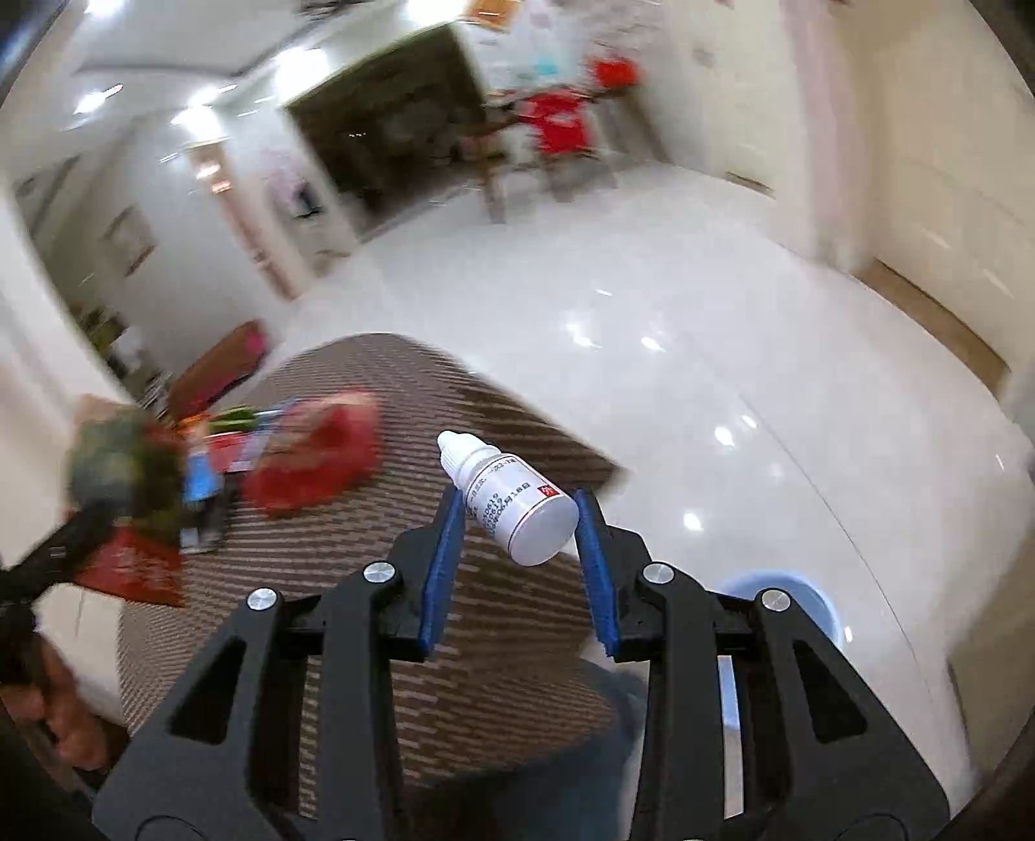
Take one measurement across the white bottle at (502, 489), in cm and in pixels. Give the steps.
Physical size: about 2.3 cm
Opposite edges: (474, 518), (528, 464)
Apparent size = sqrt((528 - 474)^2 + (518 - 464)^2) = 76 px
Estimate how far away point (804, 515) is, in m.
0.71
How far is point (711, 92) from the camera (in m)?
1.70
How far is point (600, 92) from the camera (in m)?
2.26
